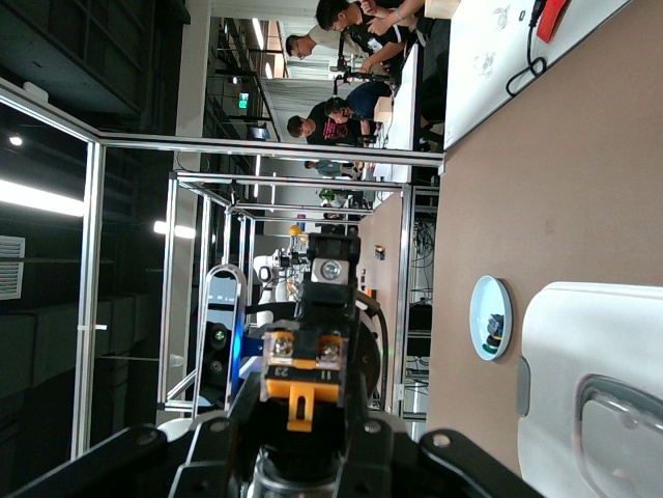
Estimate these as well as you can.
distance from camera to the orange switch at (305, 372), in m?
Around 0.131 m.
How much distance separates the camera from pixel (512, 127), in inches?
Around 33.9 in.
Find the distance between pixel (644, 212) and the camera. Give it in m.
Around 0.484 m.
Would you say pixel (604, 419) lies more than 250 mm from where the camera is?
Yes.
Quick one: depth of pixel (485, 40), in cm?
Around 104.4 cm.
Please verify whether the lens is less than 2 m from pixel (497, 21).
Yes.
